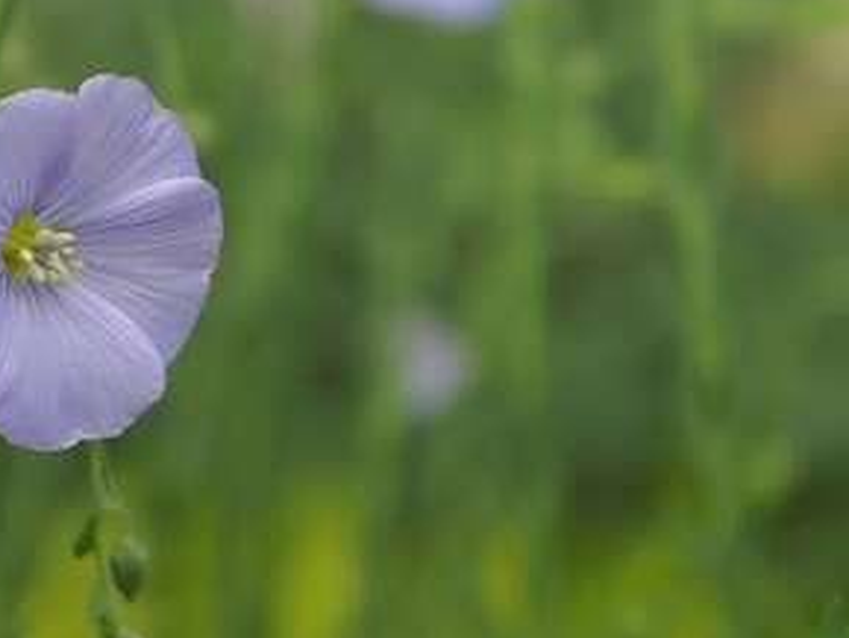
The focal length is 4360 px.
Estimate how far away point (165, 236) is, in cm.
35.4
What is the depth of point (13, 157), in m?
0.348
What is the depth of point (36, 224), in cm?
35.5
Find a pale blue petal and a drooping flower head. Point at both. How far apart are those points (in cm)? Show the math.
Pale blue petal: pixel (33, 354), depth ≈ 34.8 cm
Drooping flower head: pixel (66, 263), depth ≈ 35.6 cm
Difference across the image ≈ 0.8 cm
Depth difference = 35.6 - 34.8 = 0.8 cm
Distance = √(difference across the image² + depth difference²) = √(0.8² + 0.8²) = 1.1 cm
